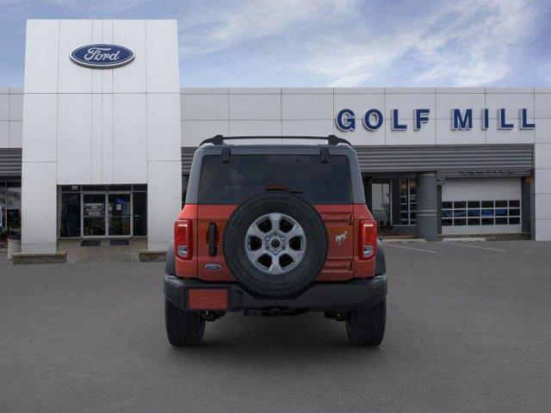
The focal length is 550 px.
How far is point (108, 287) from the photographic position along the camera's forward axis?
10359mm

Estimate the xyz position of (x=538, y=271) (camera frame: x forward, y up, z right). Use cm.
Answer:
(1288, -153, 618)

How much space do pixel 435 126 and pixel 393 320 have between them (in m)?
20.8

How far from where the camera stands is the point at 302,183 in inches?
205

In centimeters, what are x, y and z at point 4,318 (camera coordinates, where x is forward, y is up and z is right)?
(749, -154, -370)

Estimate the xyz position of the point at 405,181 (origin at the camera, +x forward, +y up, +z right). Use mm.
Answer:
(30516, 1414, 7262)

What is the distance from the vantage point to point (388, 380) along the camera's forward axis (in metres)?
4.62

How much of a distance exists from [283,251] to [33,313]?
4.89 metres

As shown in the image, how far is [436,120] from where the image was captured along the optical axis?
26.3 metres

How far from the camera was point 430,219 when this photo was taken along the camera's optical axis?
26688 mm

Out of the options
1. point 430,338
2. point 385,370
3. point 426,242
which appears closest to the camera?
point 385,370

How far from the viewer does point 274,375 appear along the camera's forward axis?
4.81 meters

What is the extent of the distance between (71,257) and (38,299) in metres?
8.67

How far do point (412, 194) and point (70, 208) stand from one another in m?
18.2

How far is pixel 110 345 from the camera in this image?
19.5 feet

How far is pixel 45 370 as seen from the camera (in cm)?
502

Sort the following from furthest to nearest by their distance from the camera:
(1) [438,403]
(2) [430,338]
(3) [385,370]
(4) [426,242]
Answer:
(4) [426,242]
(2) [430,338]
(3) [385,370]
(1) [438,403]

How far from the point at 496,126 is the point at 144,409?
85.2 feet

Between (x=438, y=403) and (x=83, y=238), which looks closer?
(x=438, y=403)

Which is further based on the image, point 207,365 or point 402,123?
point 402,123

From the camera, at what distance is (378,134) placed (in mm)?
26000

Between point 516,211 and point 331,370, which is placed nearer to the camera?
point 331,370

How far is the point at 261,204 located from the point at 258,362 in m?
1.61
